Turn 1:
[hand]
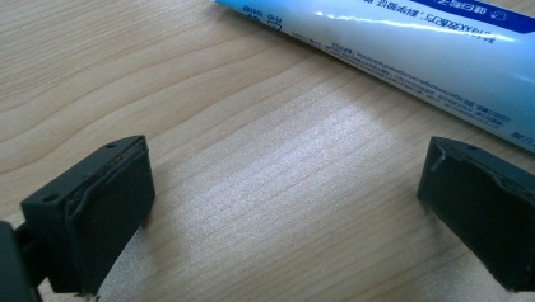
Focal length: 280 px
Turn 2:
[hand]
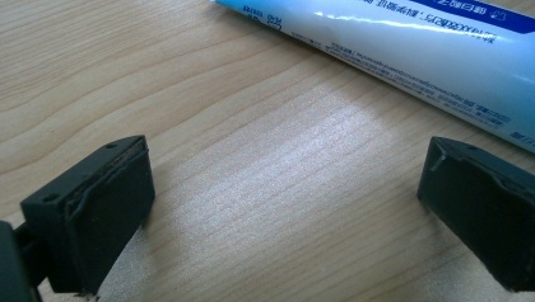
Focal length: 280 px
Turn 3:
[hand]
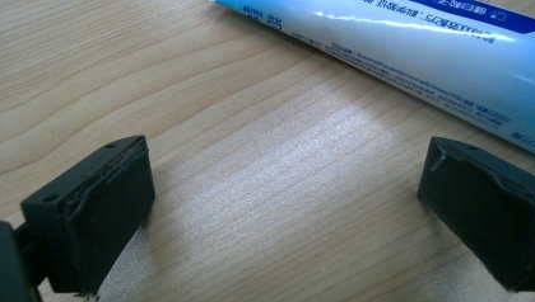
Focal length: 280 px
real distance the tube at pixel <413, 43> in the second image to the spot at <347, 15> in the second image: 25 millimetres.
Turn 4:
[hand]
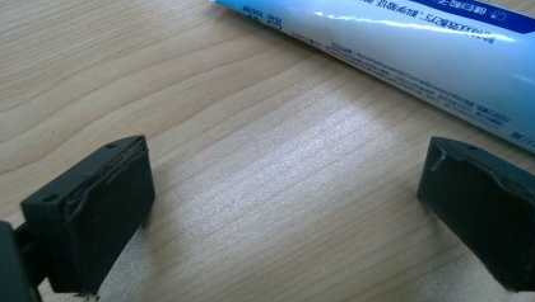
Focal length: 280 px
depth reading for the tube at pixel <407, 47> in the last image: 95 millimetres.
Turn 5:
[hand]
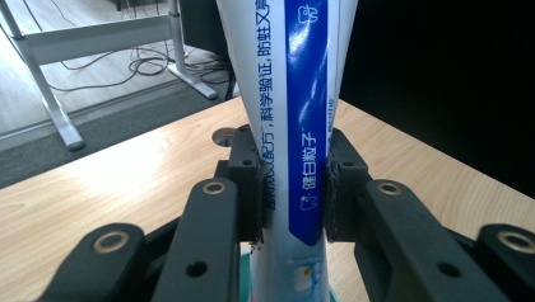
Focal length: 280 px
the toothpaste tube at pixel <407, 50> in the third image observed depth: 96 millimetres.
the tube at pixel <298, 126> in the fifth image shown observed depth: 83 millimetres.
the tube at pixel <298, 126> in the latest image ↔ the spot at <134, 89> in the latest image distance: 1769 millimetres.
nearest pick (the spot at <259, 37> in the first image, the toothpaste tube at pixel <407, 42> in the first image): The toothpaste tube at pixel <407, 42> in the first image.
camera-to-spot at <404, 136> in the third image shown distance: 109 millimetres.
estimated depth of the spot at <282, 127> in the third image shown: 109 millimetres.
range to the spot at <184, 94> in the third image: 114 millimetres.
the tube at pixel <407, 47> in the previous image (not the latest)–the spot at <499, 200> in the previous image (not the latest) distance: 59 millimetres.
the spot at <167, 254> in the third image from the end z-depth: 91 millimetres.
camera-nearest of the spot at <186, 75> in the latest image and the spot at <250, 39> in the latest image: The spot at <250, 39> in the latest image.
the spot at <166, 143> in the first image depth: 105 millimetres.
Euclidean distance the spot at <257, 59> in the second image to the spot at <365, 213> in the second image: 78 millimetres.
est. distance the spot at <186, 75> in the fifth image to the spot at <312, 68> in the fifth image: 1828 millimetres.
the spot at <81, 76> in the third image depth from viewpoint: 116 millimetres.
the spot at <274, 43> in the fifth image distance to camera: 76 millimetres.
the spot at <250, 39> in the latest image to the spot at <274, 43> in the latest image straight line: 7 millimetres.
